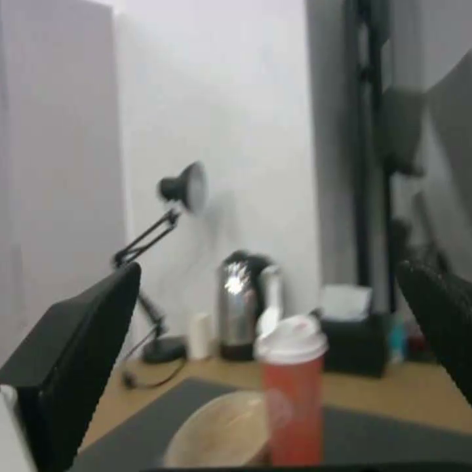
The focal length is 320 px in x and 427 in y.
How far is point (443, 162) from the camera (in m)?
2.721
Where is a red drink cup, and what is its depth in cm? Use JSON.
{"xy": [292, 394], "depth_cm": 37.9}
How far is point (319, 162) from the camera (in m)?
0.944
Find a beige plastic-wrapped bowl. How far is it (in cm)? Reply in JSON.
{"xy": [221, 436], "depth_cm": 52.9}
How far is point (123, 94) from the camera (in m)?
1.354
